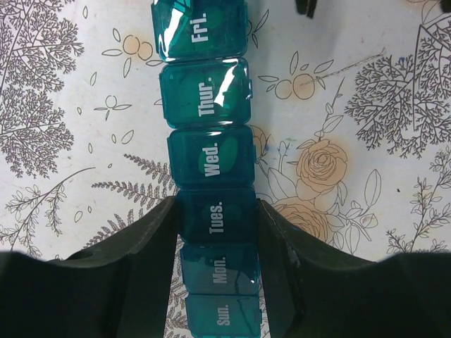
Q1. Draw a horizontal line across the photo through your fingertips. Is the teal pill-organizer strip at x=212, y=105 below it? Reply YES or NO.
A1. NO

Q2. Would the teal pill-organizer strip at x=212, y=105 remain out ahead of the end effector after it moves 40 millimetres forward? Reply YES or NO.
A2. NO

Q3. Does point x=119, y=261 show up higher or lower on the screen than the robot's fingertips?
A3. lower

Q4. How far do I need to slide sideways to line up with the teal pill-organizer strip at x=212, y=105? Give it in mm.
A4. 2 millimetres left

